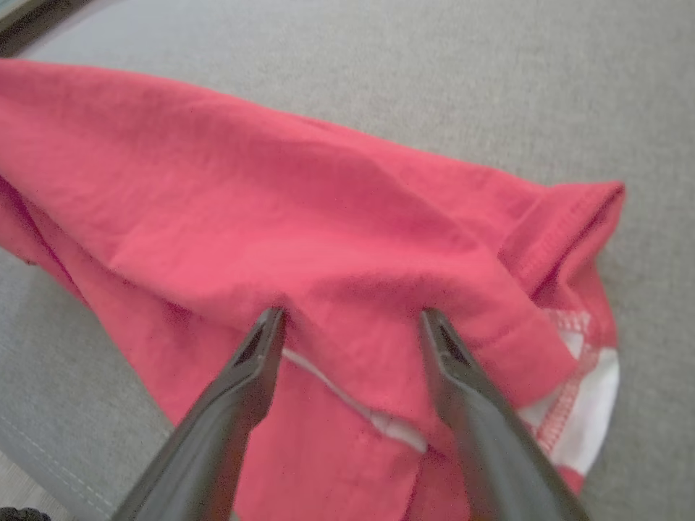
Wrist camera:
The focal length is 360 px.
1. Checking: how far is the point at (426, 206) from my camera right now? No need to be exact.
~14 centimeters
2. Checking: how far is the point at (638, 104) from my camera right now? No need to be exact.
~16 centimeters
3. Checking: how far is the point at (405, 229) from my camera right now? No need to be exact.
~14 centimeters
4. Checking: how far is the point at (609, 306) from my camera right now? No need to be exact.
~12 centimeters
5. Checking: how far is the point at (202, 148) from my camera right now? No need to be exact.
~16 centimeters
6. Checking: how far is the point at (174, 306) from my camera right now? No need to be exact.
~15 centimeters
